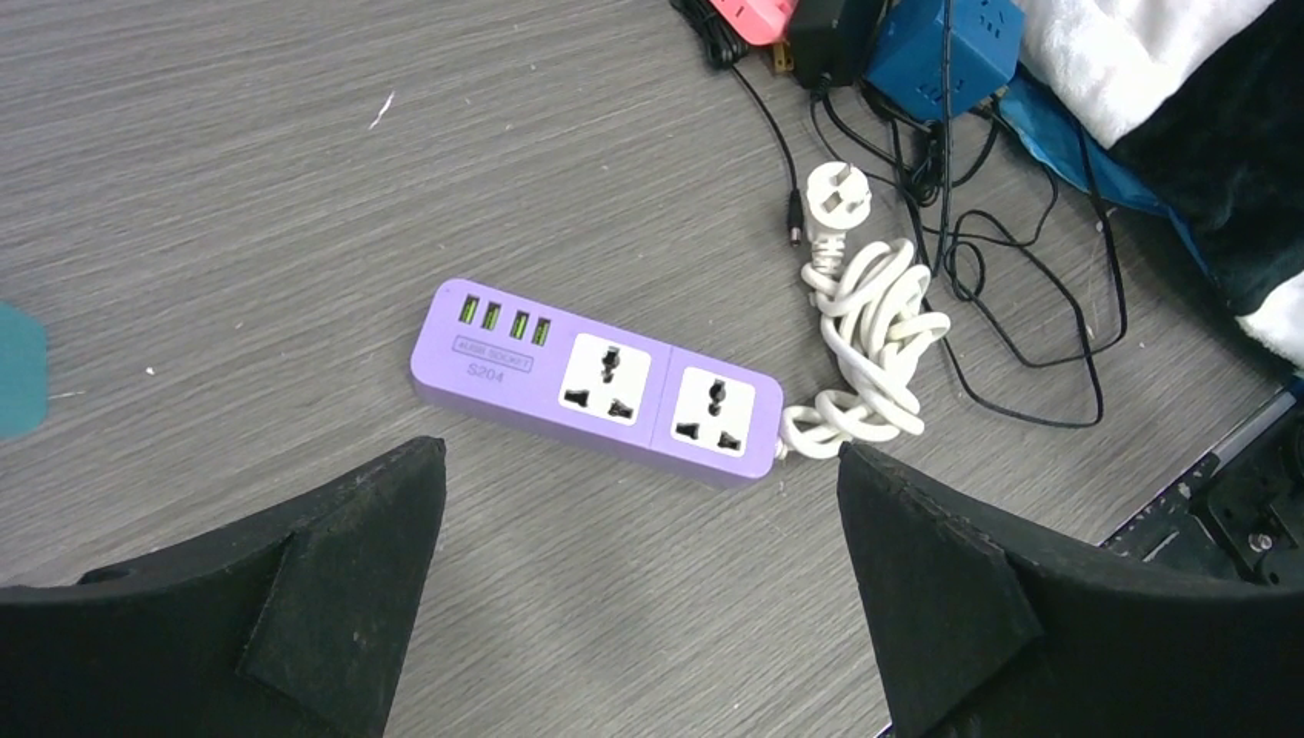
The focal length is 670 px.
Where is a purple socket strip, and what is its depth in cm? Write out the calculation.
Location: (518, 362)
Edges: (420, 333), (775, 439)
Apparent span = √((775 - 420)² + (439 - 333)²) = 370 px
Real span ≈ 15.7 cm
Distance from the camera = focal length × real span / apparent span = 670 × 15.7 / 370 = 28.4 cm
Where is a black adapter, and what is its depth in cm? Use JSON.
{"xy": [817, 42], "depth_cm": 36.8}
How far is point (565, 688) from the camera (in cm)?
27.0
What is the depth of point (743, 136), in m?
0.38
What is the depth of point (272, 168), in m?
0.30
